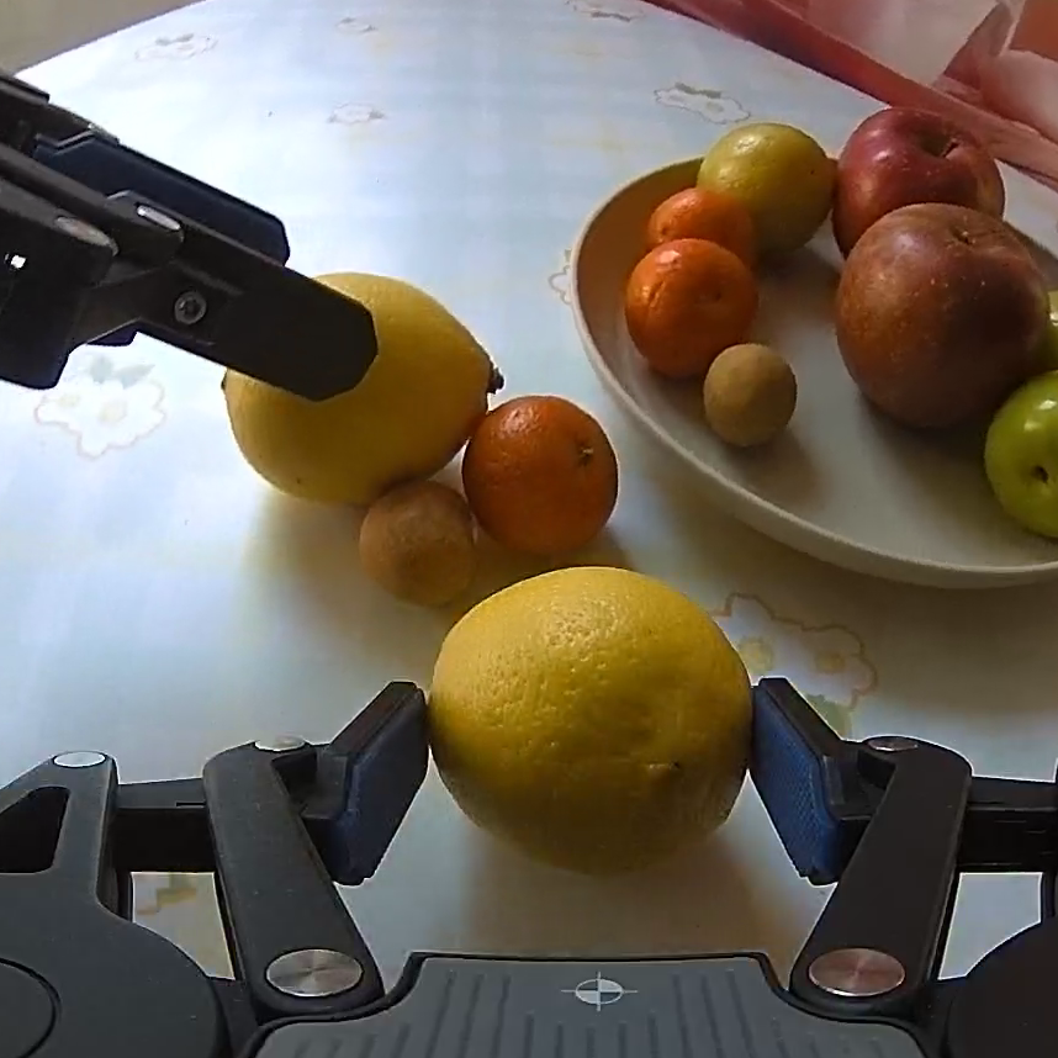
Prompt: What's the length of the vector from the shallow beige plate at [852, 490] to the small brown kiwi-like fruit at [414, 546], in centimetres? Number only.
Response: 11.9

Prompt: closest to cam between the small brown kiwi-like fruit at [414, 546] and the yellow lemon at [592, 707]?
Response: yellow lemon

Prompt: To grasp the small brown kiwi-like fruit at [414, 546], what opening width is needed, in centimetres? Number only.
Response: 2.6

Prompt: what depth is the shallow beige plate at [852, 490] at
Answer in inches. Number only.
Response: 9.6

